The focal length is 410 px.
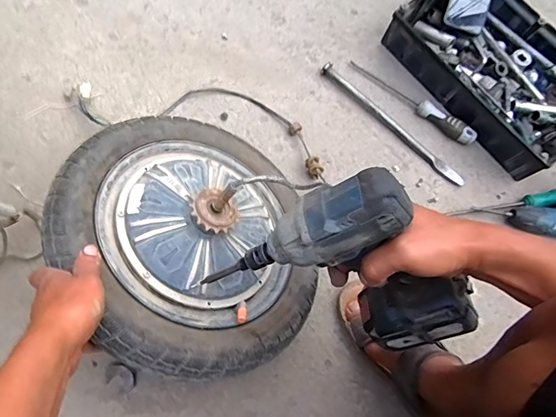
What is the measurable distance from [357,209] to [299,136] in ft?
1.341

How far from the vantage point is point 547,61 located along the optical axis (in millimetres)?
784

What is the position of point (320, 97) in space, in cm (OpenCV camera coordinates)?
(7.7, -20.5, 76.7)

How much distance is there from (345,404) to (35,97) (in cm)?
70.8

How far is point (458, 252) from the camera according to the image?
36.2 cm

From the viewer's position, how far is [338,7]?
2.697 ft

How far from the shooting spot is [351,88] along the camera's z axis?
2.526ft

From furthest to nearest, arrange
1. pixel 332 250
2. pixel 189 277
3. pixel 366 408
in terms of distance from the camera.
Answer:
pixel 366 408
pixel 189 277
pixel 332 250

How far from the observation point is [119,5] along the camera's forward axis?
743 mm

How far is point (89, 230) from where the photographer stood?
44.7 cm

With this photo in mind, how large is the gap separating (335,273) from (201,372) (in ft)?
0.594

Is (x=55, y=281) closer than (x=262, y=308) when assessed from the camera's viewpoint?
Yes

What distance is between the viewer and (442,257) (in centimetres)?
35.9

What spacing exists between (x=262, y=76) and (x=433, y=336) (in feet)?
1.715

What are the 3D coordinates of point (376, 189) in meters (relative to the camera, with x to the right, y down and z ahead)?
(0.076, -0.015, 0.330)

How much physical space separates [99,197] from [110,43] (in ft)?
1.279

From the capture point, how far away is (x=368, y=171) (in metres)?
0.343

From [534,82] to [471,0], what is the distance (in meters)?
0.191

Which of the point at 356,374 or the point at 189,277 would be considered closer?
the point at 189,277

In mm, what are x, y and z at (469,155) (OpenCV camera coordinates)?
(344, -96, 777)

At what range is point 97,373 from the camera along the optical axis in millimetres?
568

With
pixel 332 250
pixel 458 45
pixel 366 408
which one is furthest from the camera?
pixel 458 45
